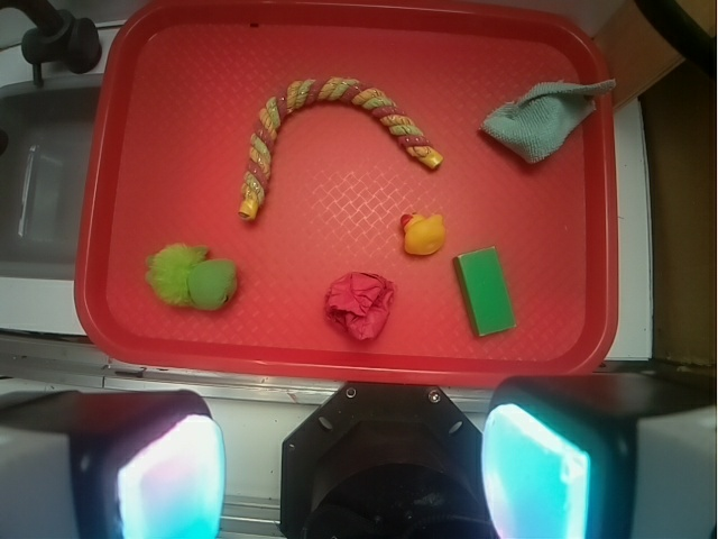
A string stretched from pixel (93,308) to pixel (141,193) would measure ten centimetres.
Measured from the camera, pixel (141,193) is thirty centimetres away.
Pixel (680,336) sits twenty-six centimetres from the camera.
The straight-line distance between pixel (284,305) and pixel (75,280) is eighteen centimetres.
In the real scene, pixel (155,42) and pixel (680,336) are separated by fifty-one centimetres, point to point.
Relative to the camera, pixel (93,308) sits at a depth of twenty-nine centimetres.
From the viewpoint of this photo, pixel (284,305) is twenty-nine centimetres away.
